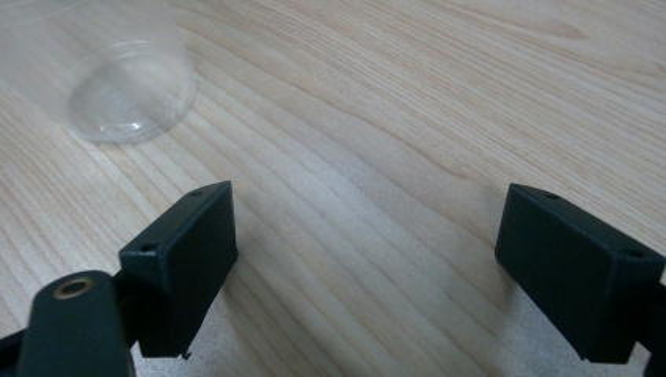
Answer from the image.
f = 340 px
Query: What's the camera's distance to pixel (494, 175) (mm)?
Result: Estimated at 114 millimetres.
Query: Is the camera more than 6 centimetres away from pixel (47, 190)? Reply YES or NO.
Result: YES
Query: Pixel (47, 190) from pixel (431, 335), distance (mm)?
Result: It's about 129 millimetres.
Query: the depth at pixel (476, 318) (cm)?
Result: Its depth is about 9.3 centimetres.
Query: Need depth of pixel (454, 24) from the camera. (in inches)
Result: About 5.9 inches from the camera.
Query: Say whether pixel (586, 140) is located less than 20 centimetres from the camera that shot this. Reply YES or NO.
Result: YES
